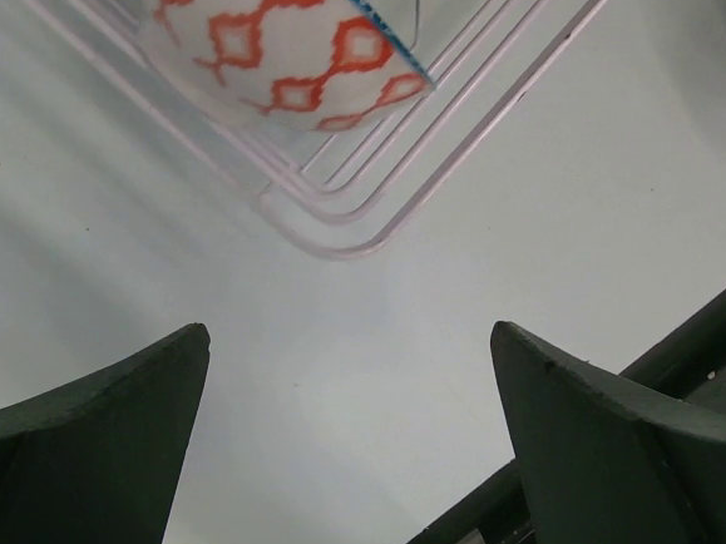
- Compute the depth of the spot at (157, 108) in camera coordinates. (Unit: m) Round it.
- 0.23 meters
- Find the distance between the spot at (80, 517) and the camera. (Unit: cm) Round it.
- 8 centimeters
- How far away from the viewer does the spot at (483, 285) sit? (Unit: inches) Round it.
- 11 inches
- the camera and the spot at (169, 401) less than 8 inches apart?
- yep
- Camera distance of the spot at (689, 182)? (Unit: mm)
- 278 millimeters
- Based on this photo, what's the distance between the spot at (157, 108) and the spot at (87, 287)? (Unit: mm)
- 95 millimeters
